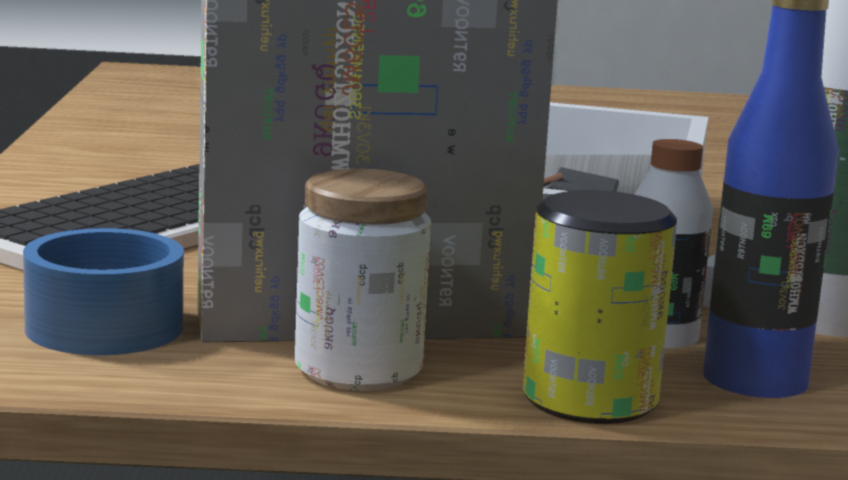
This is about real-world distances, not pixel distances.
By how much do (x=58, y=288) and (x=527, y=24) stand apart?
303 millimetres

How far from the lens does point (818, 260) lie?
86.5cm

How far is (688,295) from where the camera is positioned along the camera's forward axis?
0.942 metres

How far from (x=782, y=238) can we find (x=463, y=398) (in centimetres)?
19.3

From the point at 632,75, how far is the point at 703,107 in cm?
205.0

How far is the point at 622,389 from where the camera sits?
82.0cm

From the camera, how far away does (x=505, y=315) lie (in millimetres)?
944

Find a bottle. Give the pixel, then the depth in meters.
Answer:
[775,216], 0.849 meters

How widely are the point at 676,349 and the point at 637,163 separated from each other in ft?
0.714

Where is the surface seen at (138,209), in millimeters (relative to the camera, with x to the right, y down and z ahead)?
(-203, -22, 1119)

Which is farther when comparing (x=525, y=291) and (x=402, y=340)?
(x=525, y=291)

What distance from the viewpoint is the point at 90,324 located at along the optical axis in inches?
34.65

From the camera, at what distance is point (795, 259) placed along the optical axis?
855mm

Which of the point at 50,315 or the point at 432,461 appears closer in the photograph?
the point at 432,461

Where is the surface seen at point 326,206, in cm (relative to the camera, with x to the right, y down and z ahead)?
(-5.1, -1.8, 83.0)

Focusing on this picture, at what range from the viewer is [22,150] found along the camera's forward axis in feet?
4.405

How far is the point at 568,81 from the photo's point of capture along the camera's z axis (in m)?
3.722

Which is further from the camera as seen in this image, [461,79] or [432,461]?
[461,79]
